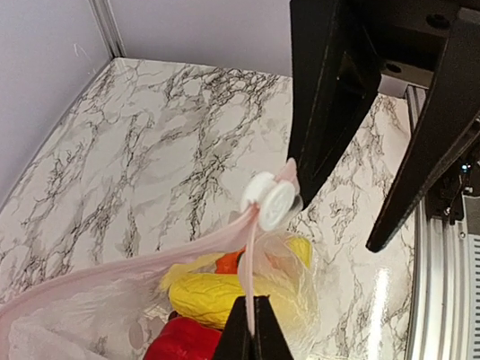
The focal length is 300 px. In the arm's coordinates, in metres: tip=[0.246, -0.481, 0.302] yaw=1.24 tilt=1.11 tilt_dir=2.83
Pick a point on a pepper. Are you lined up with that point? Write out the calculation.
Pepper: pixel (183, 339)
Where the gripper would land, going straight down: (263, 343)
Offset right in the picture ≈ -0.054 m
Offset up in the picture ≈ -0.006 m
Picture right, in the arm's axes = (cos(yaw), sin(yaw)) = (cos(1.24), sin(1.24)) = (0.325, 0.946)
Picture up, in the arm's axes = (-sin(yaw), cos(yaw)) = (-0.946, 0.325)
Move = offset right × picture right + offset up × picture up = -0.054 × (0.325, 0.946) + (-0.006) × (-0.946, 0.325) = (-0.012, -0.053) m
New position = tip + move = (0.246, -0.481) + (-0.012, -0.053) = (0.234, -0.534) m
Distance to move = √((-0.012)² + (-0.053)²) = 0.054 m
Lined up (within 0.02 m)? 0.054 ≥ 0.02, so no
